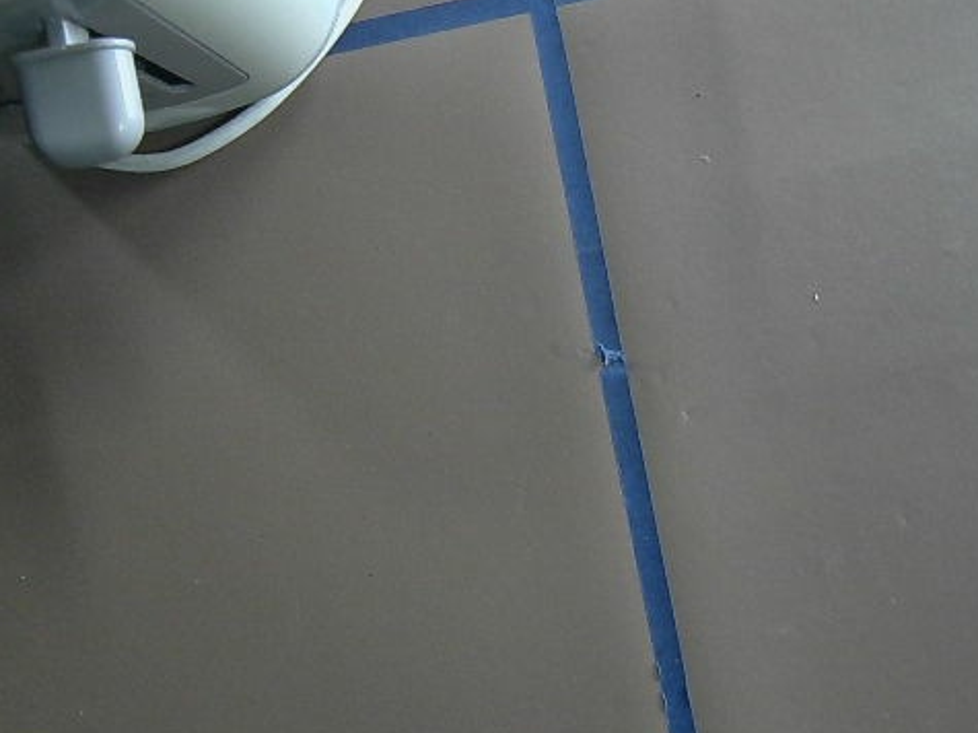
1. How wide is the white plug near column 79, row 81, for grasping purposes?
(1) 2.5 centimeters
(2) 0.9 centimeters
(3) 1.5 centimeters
(1)
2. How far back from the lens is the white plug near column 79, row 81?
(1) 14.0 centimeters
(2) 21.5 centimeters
(2)
